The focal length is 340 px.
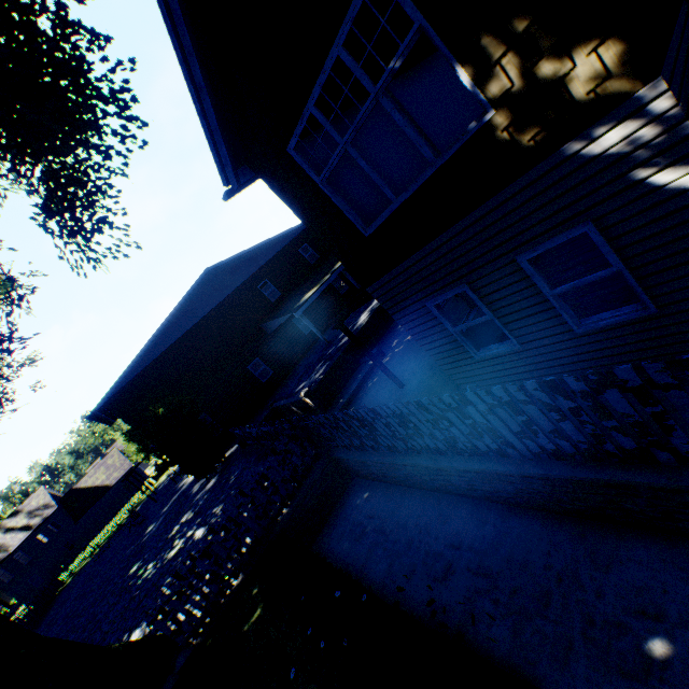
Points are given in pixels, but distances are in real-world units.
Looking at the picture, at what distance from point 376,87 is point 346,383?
12.2 meters

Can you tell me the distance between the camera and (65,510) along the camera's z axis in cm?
5353

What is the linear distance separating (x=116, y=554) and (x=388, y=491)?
82.5 feet

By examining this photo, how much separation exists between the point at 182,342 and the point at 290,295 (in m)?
8.35

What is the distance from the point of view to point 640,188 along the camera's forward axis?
3.80m

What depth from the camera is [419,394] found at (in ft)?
33.0

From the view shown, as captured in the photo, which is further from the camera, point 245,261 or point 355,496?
point 245,261

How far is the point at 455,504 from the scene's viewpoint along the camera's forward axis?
237 inches

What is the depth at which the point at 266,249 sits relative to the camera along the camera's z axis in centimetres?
2666

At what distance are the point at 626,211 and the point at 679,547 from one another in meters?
3.63

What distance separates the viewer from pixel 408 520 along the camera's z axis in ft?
21.7

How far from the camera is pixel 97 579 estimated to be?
21.8m

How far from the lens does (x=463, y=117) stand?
10.8 metres

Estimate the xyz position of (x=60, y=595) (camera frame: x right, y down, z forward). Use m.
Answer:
(-24.56, 21.77, 29.83)

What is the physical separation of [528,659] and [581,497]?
1.82 metres

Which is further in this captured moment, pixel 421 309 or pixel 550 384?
pixel 421 309

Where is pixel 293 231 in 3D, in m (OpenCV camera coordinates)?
(-4.18, -9.20, 28.17)

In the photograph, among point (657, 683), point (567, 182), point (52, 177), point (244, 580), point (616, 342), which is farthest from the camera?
point (52, 177)

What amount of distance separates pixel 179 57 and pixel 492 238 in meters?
5.48

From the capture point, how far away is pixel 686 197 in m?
3.64

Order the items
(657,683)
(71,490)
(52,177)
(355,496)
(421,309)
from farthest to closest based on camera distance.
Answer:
1. (71,490)
2. (52,177)
3. (355,496)
4. (421,309)
5. (657,683)

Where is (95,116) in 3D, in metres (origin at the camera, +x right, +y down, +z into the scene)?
(-7.69, -7.02, 10.62)

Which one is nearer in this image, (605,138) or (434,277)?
(605,138)
